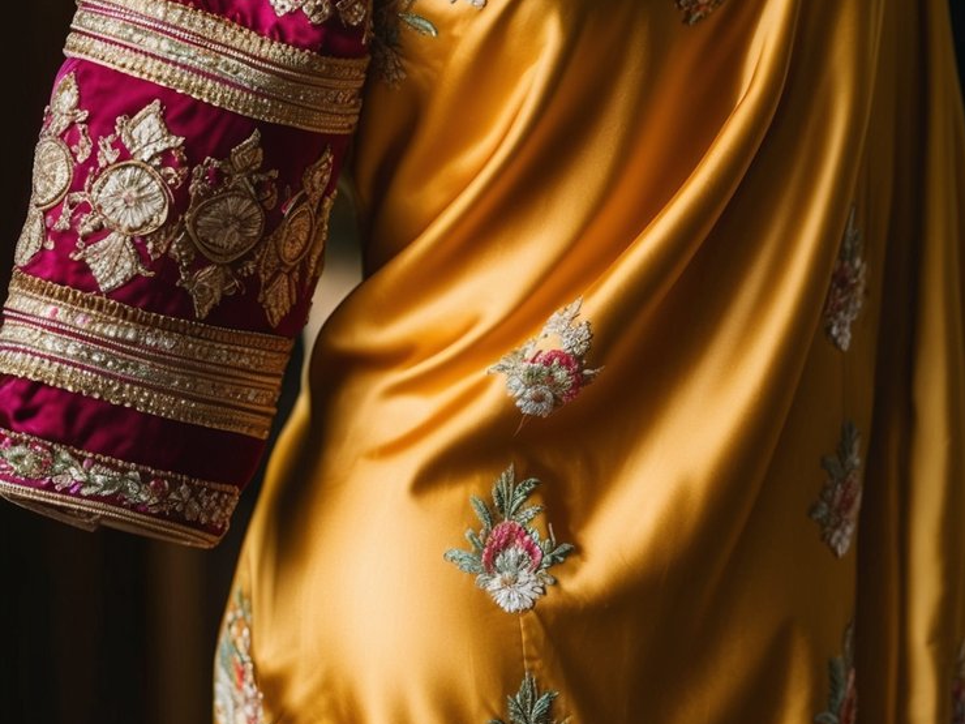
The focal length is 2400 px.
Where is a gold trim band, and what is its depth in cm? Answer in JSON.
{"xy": [213, 59], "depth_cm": 118.5}
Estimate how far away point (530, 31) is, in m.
1.228
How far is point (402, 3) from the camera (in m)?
1.241
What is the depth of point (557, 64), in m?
1.223
